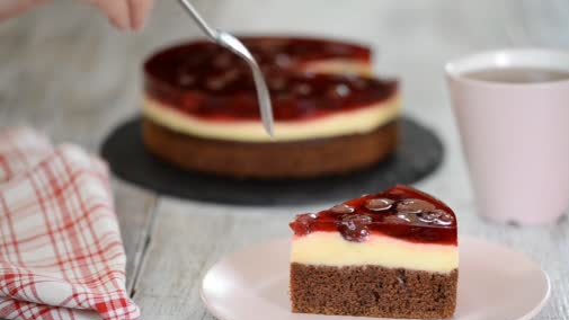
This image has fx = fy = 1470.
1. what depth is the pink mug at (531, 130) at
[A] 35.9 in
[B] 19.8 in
[A]
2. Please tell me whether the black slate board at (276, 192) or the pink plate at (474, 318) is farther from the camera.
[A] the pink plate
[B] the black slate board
[B]
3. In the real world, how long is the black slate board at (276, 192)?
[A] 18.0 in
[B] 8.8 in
[B]
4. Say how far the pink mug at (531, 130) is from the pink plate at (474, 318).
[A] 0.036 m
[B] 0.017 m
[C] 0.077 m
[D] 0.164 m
[D]
